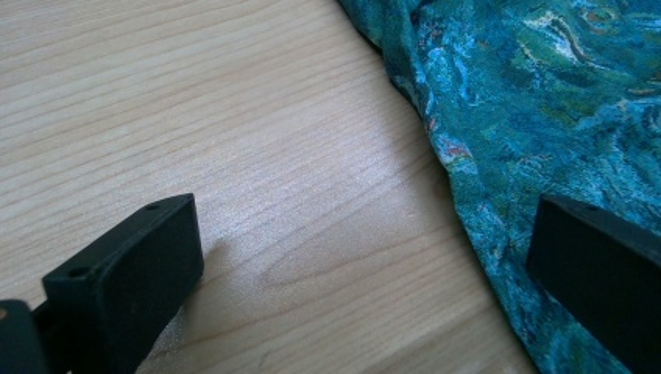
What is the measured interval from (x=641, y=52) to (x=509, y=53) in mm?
57

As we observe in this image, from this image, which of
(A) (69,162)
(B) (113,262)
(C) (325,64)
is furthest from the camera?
(C) (325,64)

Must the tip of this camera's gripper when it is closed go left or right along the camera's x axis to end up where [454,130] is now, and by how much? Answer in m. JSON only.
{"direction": "right", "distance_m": 0.030}

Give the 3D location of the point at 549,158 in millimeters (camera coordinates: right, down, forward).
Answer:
(73, -10, 113)

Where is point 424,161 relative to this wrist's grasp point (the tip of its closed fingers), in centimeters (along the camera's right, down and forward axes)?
(2.2, -1.6, 0.1)

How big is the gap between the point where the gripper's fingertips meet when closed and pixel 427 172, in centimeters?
2.6

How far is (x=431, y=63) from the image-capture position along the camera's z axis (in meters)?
0.127

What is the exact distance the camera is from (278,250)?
0.099 meters

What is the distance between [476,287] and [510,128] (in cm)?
5.8

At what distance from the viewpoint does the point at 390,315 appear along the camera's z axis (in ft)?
0.299

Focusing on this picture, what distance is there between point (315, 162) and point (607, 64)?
0.124 meters

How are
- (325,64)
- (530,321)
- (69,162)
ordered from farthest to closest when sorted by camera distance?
(325,64), (69,162), (530,321)

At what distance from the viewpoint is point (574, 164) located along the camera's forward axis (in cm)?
11.1

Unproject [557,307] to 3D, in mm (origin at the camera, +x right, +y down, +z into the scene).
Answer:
(61, 33, 91)

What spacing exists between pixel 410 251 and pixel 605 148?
0.078 meters

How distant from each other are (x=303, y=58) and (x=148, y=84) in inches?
2.34

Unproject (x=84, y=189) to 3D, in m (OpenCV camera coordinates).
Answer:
(-0.078, 0.001, 0.106)

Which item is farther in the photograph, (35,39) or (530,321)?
(35,39)

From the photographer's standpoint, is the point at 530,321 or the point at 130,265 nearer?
the point at 130,265

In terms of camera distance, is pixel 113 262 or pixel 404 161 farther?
pixel 404 161

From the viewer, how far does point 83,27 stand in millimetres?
140

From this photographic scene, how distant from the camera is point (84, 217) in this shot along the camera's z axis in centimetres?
10.2

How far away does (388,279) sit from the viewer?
9.6 centimetres

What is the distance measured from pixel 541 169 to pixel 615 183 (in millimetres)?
22

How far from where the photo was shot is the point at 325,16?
147mm

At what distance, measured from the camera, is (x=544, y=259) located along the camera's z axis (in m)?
0.079

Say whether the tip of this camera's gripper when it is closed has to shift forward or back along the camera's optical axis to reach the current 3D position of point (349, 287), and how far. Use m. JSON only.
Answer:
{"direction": "back", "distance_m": 0.019}
